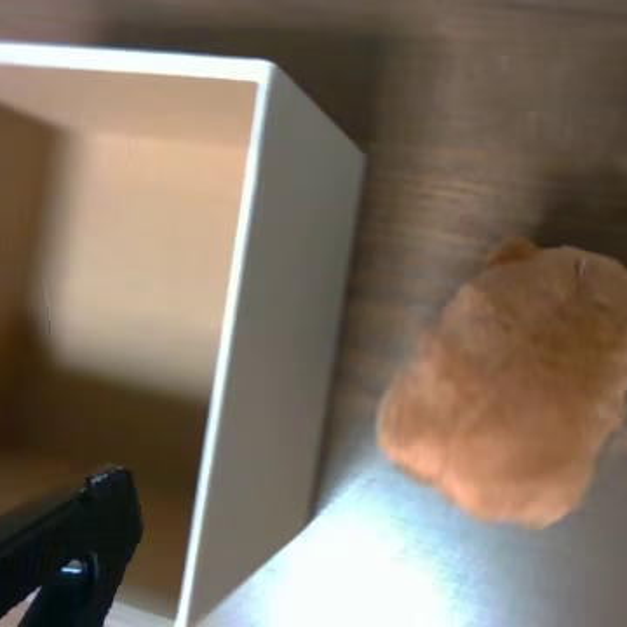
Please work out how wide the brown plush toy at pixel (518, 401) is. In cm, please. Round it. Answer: 7
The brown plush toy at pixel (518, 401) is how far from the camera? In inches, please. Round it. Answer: 7
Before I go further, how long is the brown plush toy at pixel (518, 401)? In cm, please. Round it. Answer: 10
